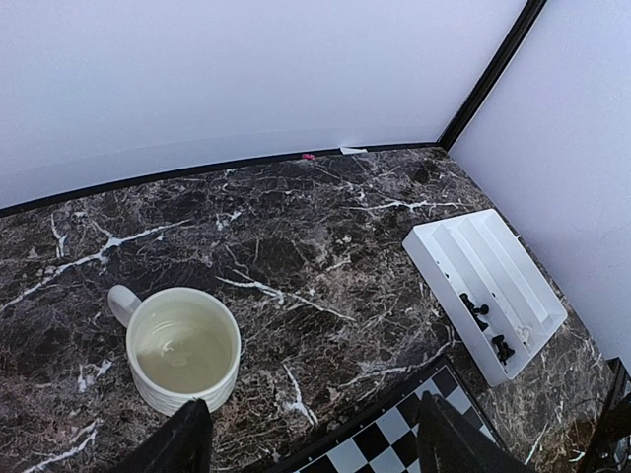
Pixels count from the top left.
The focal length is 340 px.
<question>In the actual world, the surface at (533, 419) is how far from the surface at (248, 130)? Measure in inches.</question>
<answer>about 24.5 inches</answer>
<question>Give an estimate of the distance between the surface at (312, 421) and the surface at (389, 94). Measure in inches.</question>
<answer>about 22.1 inches</answer>
<question>What's the distance to the surface at (275, 293) from the camera position? Measure in inches.</question>
<answer>about 15.2 inches</answer>
